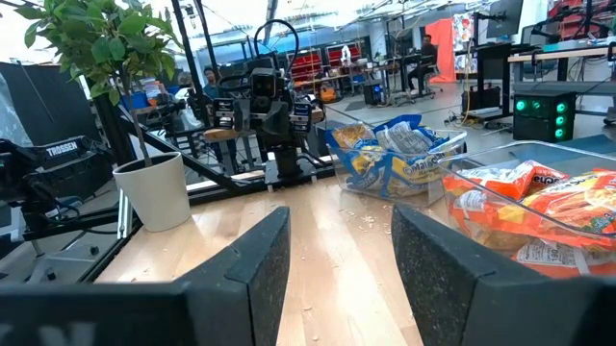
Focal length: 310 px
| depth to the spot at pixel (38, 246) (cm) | 67.2 |
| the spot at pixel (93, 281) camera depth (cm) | 50.0 |
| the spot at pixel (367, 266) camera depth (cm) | 40.9 |
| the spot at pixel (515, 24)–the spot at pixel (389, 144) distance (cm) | 371.8 |
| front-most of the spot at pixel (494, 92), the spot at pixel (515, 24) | spot at pixel (515, 24) |
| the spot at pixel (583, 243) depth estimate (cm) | 24.9 |
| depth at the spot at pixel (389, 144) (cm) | 54.5 |
